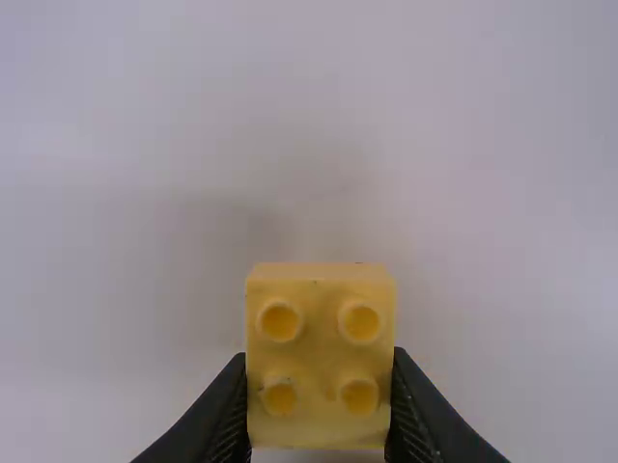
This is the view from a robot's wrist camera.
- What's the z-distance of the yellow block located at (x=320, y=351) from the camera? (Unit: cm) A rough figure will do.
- About 8 cm from the camera.
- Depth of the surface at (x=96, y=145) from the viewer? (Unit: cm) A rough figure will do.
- 12 cm from the camera.
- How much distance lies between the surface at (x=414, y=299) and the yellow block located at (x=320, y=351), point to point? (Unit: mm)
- Estimated: 55 mm.
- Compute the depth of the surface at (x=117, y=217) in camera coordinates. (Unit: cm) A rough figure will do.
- Around 12 cm.
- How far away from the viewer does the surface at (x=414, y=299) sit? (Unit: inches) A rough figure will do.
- Roughly 5 in.
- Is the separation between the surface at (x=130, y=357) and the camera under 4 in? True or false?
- false
